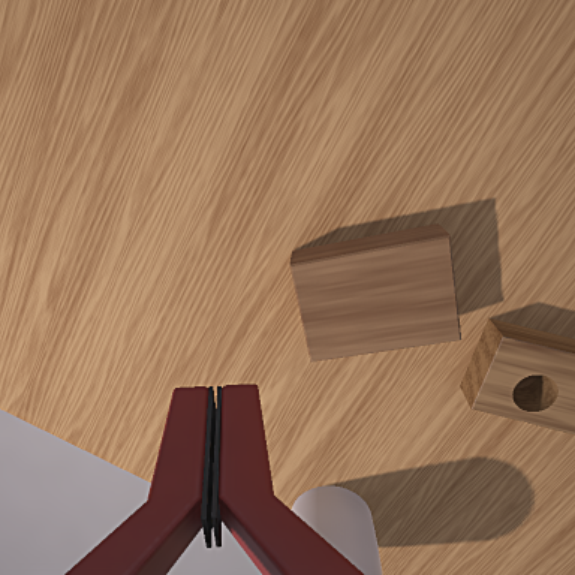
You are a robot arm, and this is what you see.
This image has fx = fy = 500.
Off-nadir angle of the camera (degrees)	20
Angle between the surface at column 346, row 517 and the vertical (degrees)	3
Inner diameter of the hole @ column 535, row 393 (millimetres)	23
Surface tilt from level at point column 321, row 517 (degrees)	87
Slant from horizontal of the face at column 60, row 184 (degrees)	0
